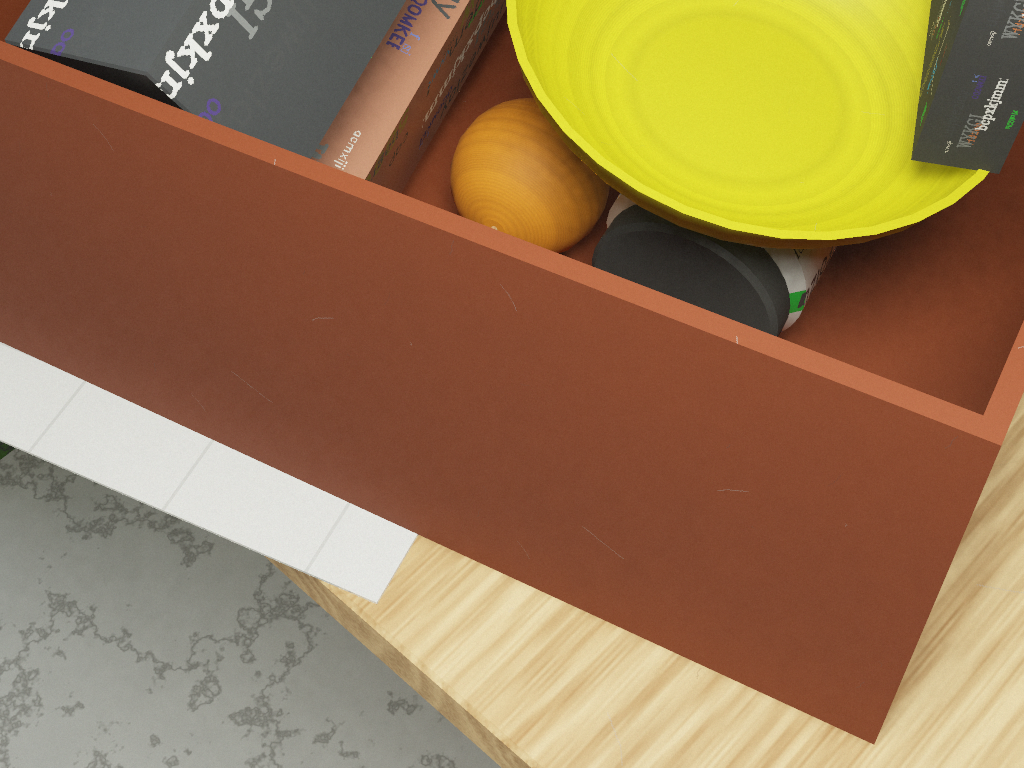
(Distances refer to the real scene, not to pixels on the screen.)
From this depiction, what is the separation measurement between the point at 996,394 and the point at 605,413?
105 millimetres

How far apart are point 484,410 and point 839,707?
0.146 metres

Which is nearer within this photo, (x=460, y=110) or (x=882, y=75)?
(x=882, y=75)

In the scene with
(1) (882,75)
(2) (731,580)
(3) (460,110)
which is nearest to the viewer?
(2) (731,580)

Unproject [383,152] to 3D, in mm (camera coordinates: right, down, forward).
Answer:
(-44, -80, 508)

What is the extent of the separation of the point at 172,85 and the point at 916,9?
0.873 ft

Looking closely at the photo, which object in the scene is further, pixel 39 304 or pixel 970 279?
pixel 970 279

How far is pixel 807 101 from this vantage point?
51.2cm

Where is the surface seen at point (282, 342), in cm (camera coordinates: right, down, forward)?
(-7.1, -1.3, 45.5)

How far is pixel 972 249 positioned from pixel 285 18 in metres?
0.292

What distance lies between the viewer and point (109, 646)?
1212 millimetres

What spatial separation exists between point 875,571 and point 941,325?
0.634ft

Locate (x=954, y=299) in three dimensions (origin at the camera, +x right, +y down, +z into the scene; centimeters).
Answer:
(16.9, -3.2, 56.1)

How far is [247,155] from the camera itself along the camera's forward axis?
38.6 centimetres

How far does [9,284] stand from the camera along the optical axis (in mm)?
524

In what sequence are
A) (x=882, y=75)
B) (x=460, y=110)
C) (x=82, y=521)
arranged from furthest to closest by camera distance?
(x=82, y=521) → (x=460, y=110) → (x=882, y=75)

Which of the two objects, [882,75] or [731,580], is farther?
[882,75]

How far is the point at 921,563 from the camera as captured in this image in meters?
0.374

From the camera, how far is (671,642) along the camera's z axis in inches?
18.83

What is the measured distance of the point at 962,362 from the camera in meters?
0.544

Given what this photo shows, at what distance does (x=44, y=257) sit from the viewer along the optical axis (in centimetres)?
49.3

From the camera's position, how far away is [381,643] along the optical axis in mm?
500

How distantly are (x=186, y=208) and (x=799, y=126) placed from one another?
21.3 centimetres
